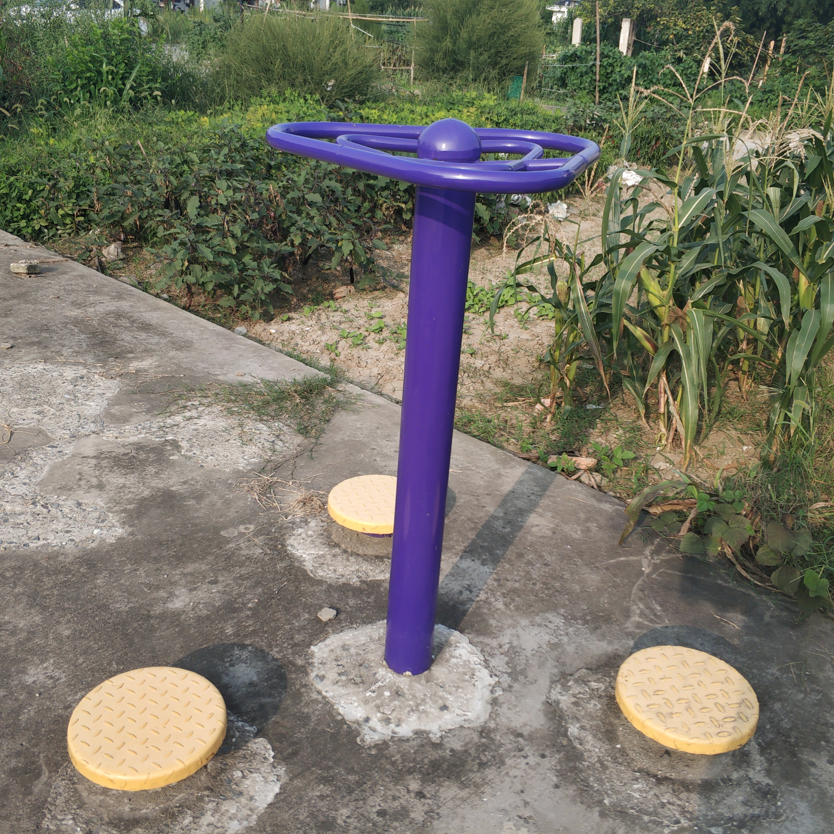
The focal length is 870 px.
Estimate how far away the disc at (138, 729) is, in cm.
181.5
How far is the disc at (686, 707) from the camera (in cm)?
201.8
